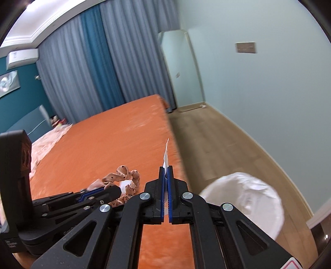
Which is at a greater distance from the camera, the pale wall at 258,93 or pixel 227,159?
pixel 227,159
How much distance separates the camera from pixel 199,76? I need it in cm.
194.4
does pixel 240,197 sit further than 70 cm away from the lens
no
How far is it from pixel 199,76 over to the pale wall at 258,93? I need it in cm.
134.8
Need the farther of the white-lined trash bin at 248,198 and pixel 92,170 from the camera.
pixel 92,170
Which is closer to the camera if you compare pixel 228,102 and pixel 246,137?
pixel 246,137
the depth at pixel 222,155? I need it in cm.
112.3
